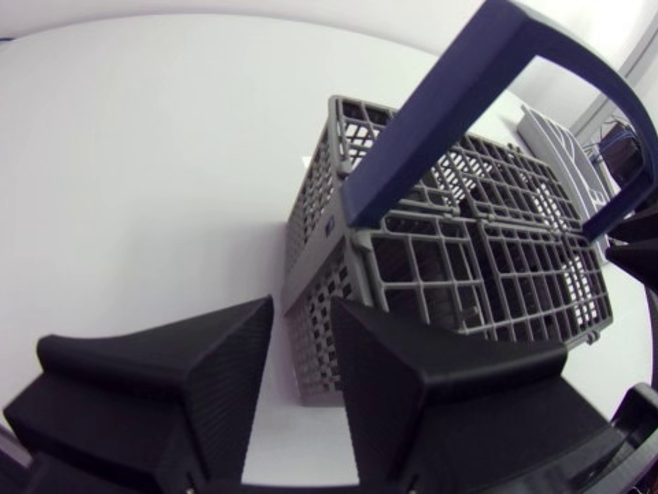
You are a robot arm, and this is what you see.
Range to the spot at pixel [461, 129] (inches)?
2.4 in
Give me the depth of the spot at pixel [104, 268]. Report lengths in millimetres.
174 mm
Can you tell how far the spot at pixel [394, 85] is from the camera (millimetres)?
433 mm
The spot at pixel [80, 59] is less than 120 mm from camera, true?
no
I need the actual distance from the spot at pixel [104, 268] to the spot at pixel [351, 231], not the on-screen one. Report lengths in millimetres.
176 mm
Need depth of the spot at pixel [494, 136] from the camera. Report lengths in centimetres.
48.2 cm
